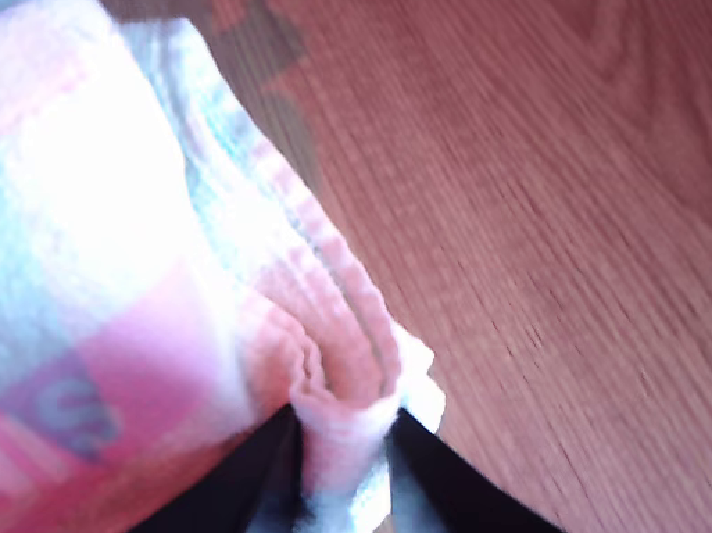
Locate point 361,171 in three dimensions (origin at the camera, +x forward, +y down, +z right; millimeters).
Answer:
(169, -25, 1)

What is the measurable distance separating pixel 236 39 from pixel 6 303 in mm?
105

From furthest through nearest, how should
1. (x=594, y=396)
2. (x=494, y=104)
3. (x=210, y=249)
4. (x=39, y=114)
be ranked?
(x=494, y=104) > (x=594, y=396) > (x=210, y=249) > (x=39, y=114)

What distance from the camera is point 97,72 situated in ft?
0.34

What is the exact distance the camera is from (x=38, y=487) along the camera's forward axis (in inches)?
4.40

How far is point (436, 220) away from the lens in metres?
0.17

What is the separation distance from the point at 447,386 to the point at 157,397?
71 mm

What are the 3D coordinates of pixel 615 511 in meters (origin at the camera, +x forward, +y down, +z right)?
(0.151, 0.059, 0.062)

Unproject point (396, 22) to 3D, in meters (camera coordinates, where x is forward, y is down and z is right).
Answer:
(0.188, -0.071, 0.012)

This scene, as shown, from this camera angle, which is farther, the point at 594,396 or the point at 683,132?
the point at 683,132

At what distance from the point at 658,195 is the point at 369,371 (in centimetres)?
11.4

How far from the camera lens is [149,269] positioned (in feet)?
0.36

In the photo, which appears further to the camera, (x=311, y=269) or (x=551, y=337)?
(x=551, y=337)

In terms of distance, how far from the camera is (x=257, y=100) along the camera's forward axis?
171 millimetres

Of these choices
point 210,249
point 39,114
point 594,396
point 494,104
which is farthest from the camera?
point 494,104

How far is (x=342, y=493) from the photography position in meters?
0.11

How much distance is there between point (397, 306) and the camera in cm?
15.8

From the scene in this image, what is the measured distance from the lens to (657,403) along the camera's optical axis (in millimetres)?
162

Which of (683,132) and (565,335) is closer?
(565,335)

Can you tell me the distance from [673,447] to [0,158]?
16.1 cm

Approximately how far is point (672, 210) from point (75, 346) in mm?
160

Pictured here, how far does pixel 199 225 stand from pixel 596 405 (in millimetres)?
106

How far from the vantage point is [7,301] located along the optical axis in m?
0.10
